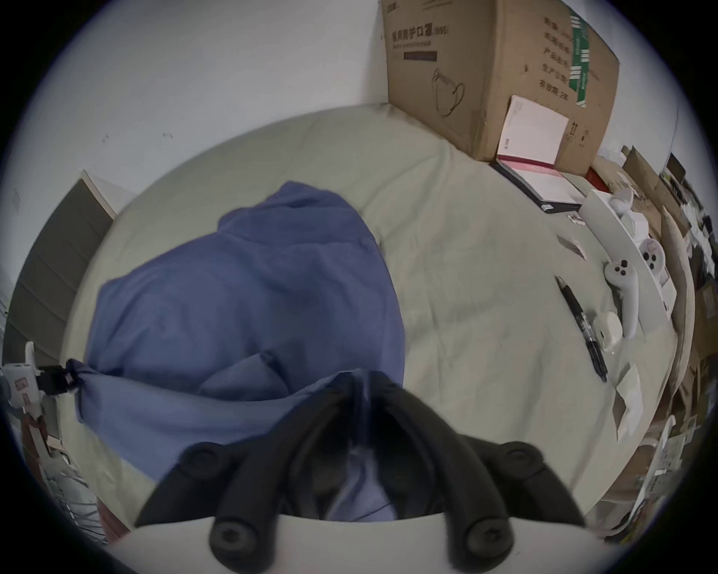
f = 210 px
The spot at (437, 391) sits 0.15 metres from the camera.
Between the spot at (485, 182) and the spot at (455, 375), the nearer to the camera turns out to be the spot at (455, 375).
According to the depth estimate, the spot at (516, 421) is 0.12 metres from the camera.
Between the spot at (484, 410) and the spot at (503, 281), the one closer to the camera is the spot at (484, 410).
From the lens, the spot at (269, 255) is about 0.21 metres away.
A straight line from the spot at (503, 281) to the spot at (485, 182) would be 0.20 metres long.
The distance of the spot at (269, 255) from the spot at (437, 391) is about 0.21 metres.
